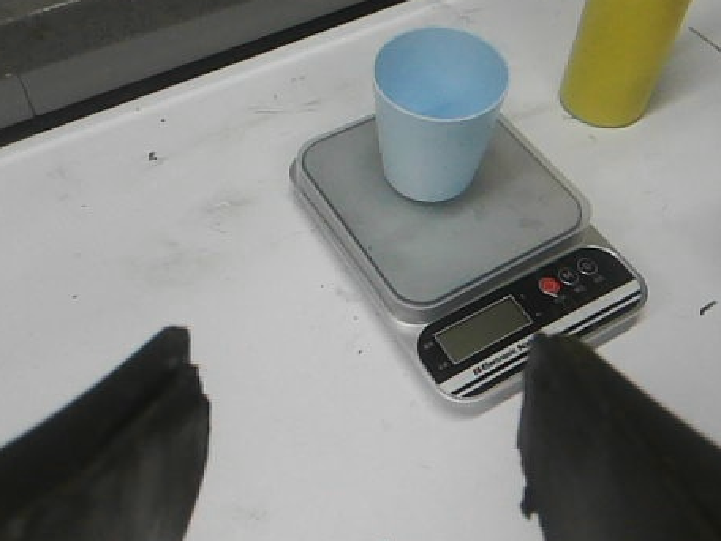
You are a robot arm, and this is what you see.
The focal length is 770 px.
### Compare pixel (x=160, y=405) with pixel (x=479, y=132): which one is closer to the camera?
[A] pixel (x=479, y=132) [B] pixel (x=160, y=405)
B

### Give me the range from the camera to pixel (x=691, y=38).
[A] 62.0cm [B] 127.1cm [C] 260.5cm [D] 30.2cm
A

### Work out how far pixel (x=215, y=457) is from the camera's viewpoint.
[A] 16.7cm [B] 26.3cm [C] 41.5cm [D] 10.6cm
C

### Please report the distance between the lens and pixel (x=666, y=155).
[A] 107.6cm [B] 76.5cm [C] 54.4cm [D] 38.7cm
C

### Need depth of pixel (x=381, y=144) from the camera.
[A] 21.8cm [B] 90.5cm [C] 44.4cm [D] 184.5cm
C

